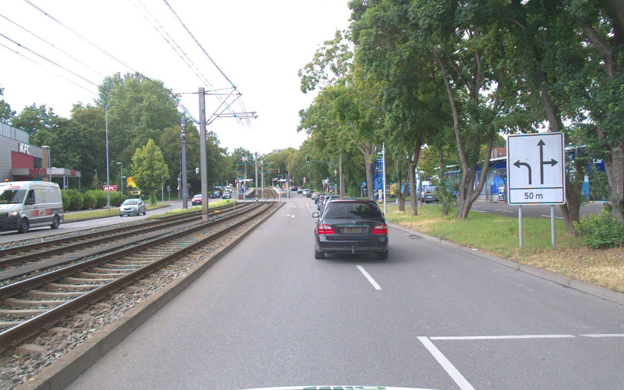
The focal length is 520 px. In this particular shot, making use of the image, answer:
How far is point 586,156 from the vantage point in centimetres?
1071

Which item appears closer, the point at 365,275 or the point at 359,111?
the point at 365,275

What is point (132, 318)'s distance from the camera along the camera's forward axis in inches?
236

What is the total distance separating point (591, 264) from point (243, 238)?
11.3 meters

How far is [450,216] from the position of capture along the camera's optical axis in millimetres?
23084

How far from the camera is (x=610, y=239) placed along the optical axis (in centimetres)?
1087

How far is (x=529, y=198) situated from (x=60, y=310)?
1011 centimetres

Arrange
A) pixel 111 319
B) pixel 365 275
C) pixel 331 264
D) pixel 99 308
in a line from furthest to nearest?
pixel 331 264, pixel 365 275, pixel 99 308, pixel 111 319

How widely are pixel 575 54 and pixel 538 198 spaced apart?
3154mm

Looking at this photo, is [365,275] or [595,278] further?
[365,275]

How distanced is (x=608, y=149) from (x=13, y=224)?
25064mm

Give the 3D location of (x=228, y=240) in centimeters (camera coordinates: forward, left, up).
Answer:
(1684, 286, -149)

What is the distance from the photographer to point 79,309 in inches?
260

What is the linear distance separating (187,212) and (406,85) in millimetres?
26294

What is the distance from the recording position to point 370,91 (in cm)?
2967

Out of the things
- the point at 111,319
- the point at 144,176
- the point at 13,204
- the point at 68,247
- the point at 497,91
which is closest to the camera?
the point at 111,319

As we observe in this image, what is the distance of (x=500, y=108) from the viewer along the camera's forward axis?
803 inches

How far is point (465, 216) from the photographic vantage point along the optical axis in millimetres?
21181

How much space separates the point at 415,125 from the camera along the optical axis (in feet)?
76.7

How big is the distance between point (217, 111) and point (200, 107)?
3.67 ft

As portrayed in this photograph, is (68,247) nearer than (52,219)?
Yes

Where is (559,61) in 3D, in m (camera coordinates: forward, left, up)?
(11.05, -5.11, 2.62)

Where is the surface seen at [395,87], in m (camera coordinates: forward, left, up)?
(21.81, -3.23, 4.11)
